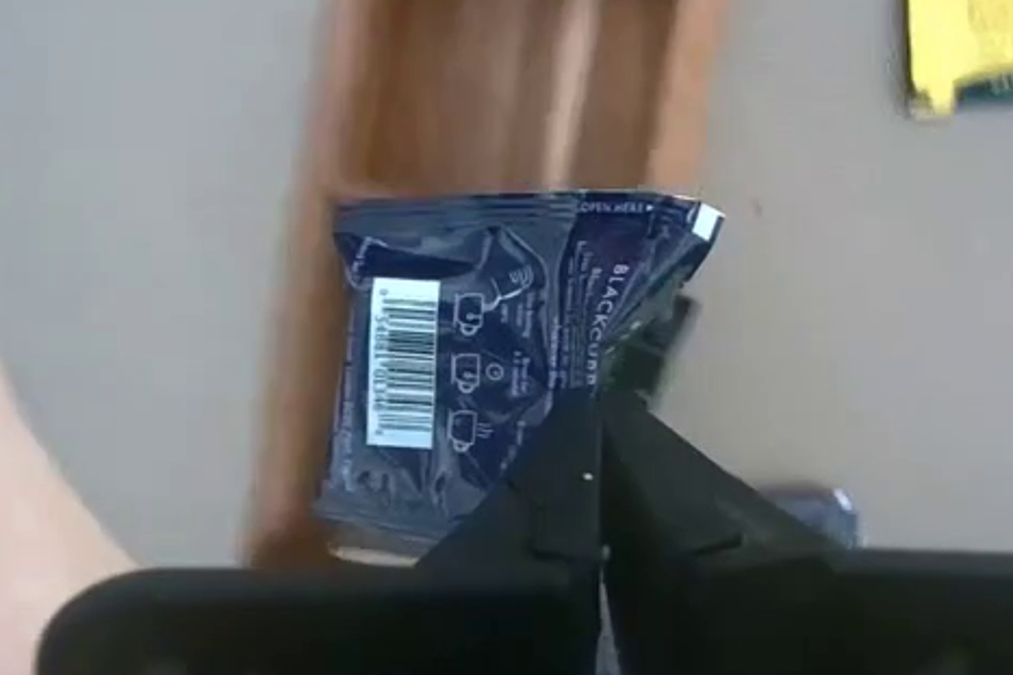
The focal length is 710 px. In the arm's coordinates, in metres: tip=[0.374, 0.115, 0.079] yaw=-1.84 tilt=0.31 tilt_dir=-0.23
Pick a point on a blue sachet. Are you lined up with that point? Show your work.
Blue sachet: pixel (506, 283)
Spot straight below the gripper: (570, 352)
Offset right in the image ≈ -0.014 m
Offset up in the image ≈ 0.021 m
Image right, in the arm's axes = (cos(yaw), sin(yaw)) = (cos(-1.84), sin(-1.84)) = (-0.266, -0.964)
Image up, in the arm's axes = (-sin(yaw), cos(yaw)) = (0.964, -0.266)
Move = offset right × image right + offset up × image up = -0.014 × (-0.266, -0.964) + 0.021 × (0.964, -0.266) = (0.024, 0.008) m
Target = tip + move = (0.374, 0.115) + (0.024, 0.008) = (0.398, 0.123) m
Distance to move = √(0.024² + 0.008²) = 0.025 m
Lined up (within 0.02 m)? 0.025 ≥ 0.02, so no
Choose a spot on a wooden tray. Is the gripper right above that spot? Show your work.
Wooden tray: pixel (517, 70)
Spot straight below the gripper: (570, 352)
Offset right in the image ≈ -0.014 m
Offset up in the image ≈ 0.075 m
Image right, in the arm's axes = (cos(yaw), sin(yaw)) = (cos(-1.84), sin(-1.84)) = (-0.266, -0.964)
Image up, in the arm's axes = (-sin(yaw), cos(yaw)) = (0.964, -0.266)
Move = offset right × image right + offset up × image up = -0.014 × (-0.266, -0.964) + 0.075 × (0.964, -0.266) = (0.076, -0.006) m
Target = tip + move = (0.374, 0.115) + (0.076, -0.006) = (0.450, 0.109) m
Distance to move = √(0.076² + (-0.006)²) = 0.076 m
Lined up (within 0.02 m)? 0.076 ≥ 0.02, so no
